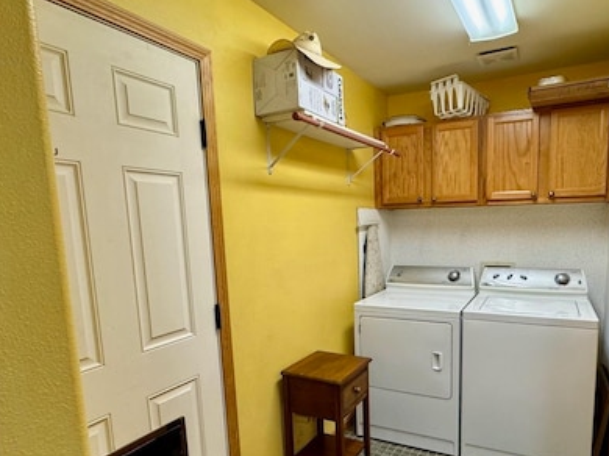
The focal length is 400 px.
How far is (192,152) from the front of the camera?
1.74 m

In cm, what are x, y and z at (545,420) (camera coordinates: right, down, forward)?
(134, 107, 190)

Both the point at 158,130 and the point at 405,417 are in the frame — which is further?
the point at 405,417

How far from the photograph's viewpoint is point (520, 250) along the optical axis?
9.08ft

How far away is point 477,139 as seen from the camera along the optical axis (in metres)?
2.68

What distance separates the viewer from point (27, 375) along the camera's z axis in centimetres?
58

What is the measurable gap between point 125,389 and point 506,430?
6.47ft

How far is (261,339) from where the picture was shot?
202 centimetres

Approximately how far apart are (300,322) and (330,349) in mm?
402

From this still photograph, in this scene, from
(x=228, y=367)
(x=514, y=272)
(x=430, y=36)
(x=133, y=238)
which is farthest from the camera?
(x=514, y=272)

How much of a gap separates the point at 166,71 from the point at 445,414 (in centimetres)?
228

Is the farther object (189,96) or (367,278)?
(367,278)

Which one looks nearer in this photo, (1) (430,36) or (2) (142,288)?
(2) (142,288)

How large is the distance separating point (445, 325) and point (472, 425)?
0.63m

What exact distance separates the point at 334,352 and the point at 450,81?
1983mm

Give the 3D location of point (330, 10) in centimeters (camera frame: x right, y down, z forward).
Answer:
(15, -105, 209)

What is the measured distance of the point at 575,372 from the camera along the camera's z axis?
184 centimetres

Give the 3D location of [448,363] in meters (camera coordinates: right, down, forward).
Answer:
(0.89, 0.83, 2.22)

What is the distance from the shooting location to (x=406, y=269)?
3.07 m

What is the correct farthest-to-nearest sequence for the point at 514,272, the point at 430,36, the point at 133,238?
the point at 514,272
the point at 430,36
the point at 133,238

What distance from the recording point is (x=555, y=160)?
2382mm

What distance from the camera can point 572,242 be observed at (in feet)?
8.44

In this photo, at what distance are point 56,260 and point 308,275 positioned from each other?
180cm
